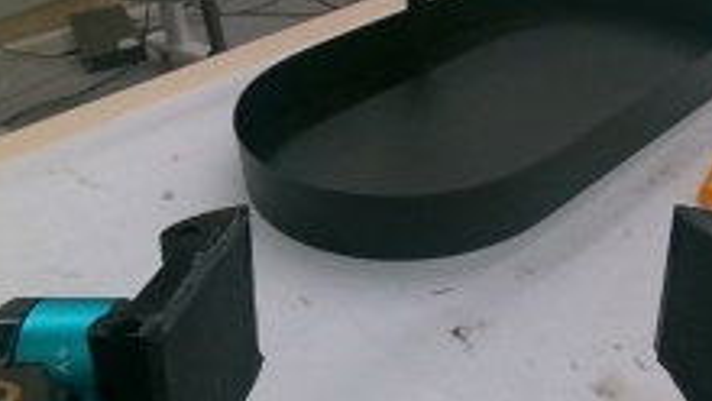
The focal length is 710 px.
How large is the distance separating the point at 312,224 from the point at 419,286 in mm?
48

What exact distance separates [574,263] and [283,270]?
110 millimetres

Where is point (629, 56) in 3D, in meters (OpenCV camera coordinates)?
(0.158, -0.083, 0.401)

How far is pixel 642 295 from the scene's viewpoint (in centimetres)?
23.8

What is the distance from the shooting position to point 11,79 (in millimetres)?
2088

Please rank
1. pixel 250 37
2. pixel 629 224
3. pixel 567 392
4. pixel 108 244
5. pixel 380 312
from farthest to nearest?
pixel 250 37 > pixel 108 244 > pixel 629 224 > pixel 380 312 > pixel 567 392

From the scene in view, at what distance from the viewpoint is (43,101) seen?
76.66 inches

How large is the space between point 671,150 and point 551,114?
0.203 feet

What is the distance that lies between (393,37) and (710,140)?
0.573 feet

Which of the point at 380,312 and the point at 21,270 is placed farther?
the point at 21,270

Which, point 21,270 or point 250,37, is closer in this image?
point 21,270

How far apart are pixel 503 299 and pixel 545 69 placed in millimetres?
192

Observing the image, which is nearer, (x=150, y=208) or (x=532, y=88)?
(x=150, y=208)

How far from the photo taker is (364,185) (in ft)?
1.022

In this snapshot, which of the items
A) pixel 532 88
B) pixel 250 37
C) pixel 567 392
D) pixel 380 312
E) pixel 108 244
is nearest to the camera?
pixel 567 392

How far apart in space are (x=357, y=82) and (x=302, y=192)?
0.463 feet

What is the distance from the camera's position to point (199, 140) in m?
0.363

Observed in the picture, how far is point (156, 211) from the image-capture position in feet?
1.030

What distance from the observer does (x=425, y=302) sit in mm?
248

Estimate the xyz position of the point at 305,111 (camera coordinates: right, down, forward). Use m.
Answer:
(-0.025, -0.045, 0.368)

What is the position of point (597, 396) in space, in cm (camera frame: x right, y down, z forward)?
(7.3, 5.9, 20.6)

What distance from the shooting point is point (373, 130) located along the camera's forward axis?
1.152 ft

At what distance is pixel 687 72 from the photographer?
0.316 metres
